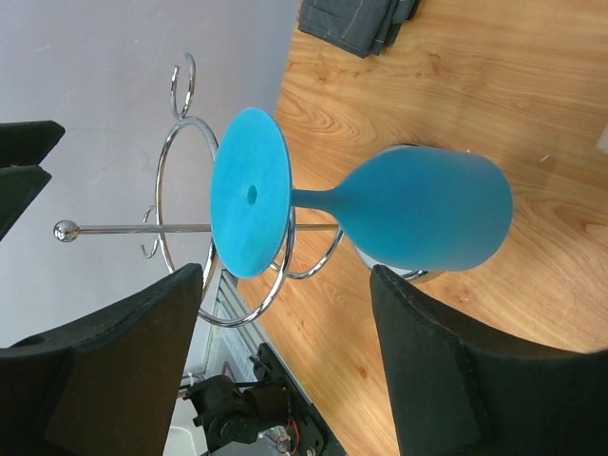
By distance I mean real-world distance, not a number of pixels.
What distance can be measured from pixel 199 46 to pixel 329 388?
0.541 metres

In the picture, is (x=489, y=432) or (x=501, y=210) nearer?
(x=489, y=432)

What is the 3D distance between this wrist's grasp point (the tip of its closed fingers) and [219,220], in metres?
0.056

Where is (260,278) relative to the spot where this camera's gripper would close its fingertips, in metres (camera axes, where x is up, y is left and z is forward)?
(-0.074, 0.065, 0.504)

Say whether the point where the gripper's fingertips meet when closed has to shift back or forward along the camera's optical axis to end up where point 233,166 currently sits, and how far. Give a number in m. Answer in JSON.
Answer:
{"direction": "forward", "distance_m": 0.031}

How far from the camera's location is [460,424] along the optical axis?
0.228 feet

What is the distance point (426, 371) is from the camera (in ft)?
0.287

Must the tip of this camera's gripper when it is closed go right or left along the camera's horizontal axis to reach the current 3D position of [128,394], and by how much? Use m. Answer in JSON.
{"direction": "left", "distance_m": 0.035}

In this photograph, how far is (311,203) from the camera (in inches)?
7.46

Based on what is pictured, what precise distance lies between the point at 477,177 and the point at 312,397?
0.432 metres

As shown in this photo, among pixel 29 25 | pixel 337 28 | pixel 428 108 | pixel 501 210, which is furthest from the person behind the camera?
pixel 29 25

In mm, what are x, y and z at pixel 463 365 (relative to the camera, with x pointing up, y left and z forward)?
(-26, -30, 68)

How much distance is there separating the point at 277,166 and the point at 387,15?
0.321m

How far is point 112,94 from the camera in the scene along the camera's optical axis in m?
0.541

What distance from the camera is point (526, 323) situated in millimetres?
292

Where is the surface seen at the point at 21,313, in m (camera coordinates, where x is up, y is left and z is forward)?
(-0.150, 0.474, 0.619)

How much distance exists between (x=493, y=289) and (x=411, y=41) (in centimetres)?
26.1

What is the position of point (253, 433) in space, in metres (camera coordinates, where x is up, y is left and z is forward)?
(-0.287, 0.066, 0.505)

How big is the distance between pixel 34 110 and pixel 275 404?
536mm

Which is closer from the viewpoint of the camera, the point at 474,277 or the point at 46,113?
the point at 474,277

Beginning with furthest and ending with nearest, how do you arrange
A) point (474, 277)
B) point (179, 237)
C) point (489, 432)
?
point (179, 237), point (474, 277), point (489, 432)

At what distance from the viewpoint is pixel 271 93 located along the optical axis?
664 mm

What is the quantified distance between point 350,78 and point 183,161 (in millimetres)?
329

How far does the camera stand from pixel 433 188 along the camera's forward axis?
0.199m

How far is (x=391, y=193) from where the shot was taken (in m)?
0.195

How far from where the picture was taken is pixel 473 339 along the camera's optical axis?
0.076 metres

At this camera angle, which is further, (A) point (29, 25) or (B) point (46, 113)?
(B) point (46, 113)
